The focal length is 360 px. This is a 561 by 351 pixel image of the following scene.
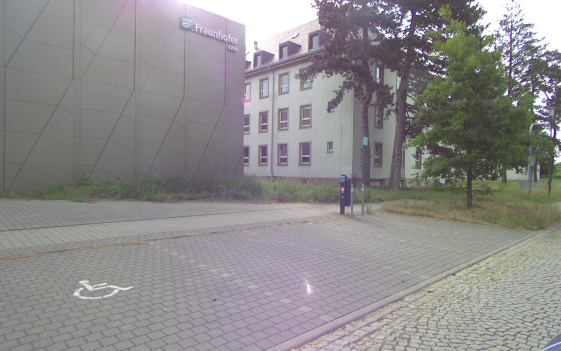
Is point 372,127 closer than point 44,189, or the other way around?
point 44,189

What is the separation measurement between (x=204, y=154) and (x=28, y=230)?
42.2ft

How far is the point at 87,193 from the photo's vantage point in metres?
13.6

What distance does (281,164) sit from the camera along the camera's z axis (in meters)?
36.5

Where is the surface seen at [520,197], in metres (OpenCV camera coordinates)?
(11.77, 1.02, 18.47)

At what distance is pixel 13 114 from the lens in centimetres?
1373

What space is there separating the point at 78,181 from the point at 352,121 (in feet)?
71.7

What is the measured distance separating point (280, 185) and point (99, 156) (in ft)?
27.4

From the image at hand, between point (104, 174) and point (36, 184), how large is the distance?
3.04 m

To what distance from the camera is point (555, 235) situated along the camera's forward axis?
10112 millimetres

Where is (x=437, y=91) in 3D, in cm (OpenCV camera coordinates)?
(641, -330, 1514)

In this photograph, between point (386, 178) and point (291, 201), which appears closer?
point (291, 201)

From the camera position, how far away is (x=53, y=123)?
48.1ft

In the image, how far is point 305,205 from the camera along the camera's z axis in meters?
14.8

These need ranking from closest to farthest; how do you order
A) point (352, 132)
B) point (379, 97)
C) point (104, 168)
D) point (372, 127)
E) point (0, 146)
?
point (0, 146), point (104, 168), point (379, 97), point (352, 132), point (372, 127)

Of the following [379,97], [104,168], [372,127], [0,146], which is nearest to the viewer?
[0,146]

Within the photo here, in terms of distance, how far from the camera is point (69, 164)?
15.2m

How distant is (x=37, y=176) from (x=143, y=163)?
460cm

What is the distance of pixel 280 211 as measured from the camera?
41.5ft

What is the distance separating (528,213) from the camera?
40.5 ft

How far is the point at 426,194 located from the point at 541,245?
12.8m

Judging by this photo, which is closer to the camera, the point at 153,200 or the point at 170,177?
the point at 153,200

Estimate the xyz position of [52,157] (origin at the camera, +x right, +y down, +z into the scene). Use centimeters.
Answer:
(-962, -75, 1472)
